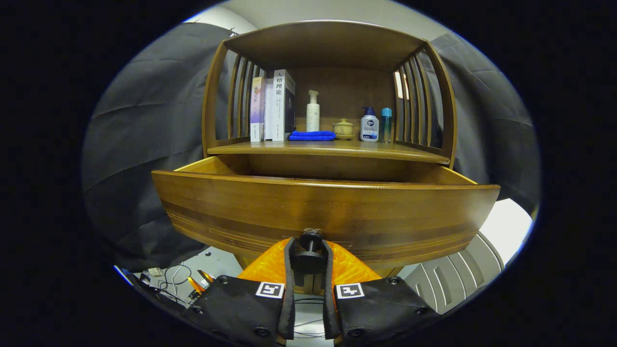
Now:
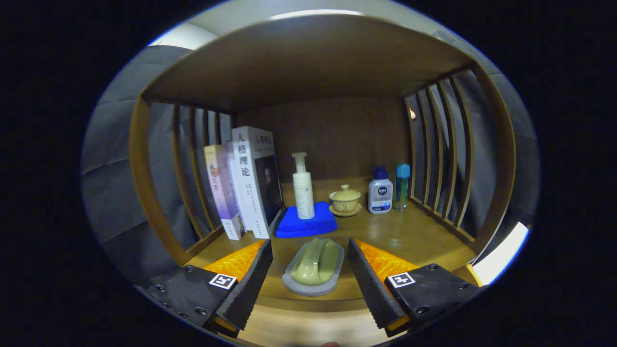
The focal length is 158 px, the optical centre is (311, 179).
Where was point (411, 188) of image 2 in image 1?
[395, 131]
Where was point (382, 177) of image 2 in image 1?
[371, 113]
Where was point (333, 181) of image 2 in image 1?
[335, 119]
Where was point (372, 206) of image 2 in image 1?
[362, 134]
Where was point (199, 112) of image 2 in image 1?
[249, 63]
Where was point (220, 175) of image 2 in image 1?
[260, 93]
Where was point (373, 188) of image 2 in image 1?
[363, 120]
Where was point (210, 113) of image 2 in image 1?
[255, 65]
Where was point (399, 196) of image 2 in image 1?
[384, 131]
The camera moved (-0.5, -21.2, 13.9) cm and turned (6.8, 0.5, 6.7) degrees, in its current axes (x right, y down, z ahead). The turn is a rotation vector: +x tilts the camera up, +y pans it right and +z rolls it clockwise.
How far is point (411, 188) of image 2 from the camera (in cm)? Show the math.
In image 1: (395, 131)
Lens distortion: too large to triangulate
Depth by eye ~ 41.5 cm
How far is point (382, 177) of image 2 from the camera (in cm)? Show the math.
In image 1: (371, 113)
Lens distortion: too large to triangulate
Depth by eye ~ 35.3 cm
